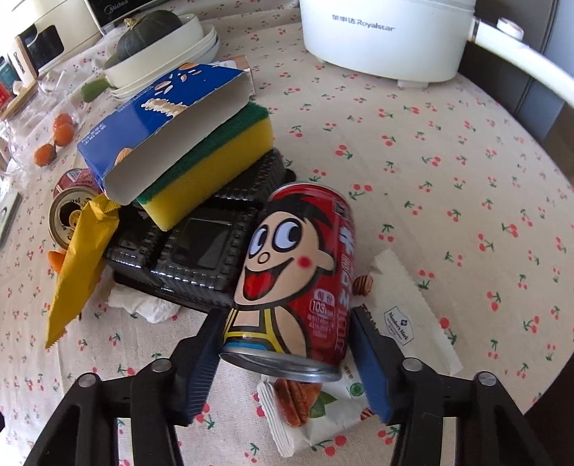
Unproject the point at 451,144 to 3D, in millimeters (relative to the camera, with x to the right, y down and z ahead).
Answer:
(151, -89, 191)

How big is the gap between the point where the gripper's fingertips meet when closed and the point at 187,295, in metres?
0.057

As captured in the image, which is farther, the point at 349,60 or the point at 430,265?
the point at 349,60

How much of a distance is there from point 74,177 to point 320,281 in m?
0.218

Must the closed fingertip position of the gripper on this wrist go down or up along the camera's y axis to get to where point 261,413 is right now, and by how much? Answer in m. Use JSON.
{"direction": "down", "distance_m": 0.055}

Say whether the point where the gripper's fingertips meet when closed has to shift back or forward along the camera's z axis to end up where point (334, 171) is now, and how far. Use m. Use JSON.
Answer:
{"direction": "forward", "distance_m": 0.055}

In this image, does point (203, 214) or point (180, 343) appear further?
point (203, 214)

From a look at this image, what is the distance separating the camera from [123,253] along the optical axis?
13.1cm

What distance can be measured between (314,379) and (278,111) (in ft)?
0.736

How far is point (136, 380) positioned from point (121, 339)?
0.119 metres

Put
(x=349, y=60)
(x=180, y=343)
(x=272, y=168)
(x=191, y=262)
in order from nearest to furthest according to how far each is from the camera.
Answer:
(x=180, y=343)
(x=191, y=262)
(x=272, y=168)
(x=349, y=60)

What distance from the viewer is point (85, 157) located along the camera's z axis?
0.097 metres

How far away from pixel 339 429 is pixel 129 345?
147mm

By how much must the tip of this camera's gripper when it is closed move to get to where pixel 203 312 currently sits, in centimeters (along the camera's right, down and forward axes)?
(-5.1, 0.6, 1.6)

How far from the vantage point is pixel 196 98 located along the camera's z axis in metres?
0.103

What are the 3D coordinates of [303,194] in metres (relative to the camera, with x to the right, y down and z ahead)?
(0.008, -0.021, 0.118)

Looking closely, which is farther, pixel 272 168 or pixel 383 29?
pixel 383 29

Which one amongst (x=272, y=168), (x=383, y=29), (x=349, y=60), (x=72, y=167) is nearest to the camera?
(x=272, y=168)

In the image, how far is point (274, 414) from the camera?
0.344 ft

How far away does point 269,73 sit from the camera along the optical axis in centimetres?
26.5

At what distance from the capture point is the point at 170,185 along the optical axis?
11.7 cm

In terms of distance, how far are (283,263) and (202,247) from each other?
5.0cm

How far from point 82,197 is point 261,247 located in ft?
0.435

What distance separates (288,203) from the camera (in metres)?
0.116

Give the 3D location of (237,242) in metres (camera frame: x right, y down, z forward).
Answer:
(-0.024, 0.001, 0.127)

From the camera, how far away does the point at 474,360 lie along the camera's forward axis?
0.365 ft

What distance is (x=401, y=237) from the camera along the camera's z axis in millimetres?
155
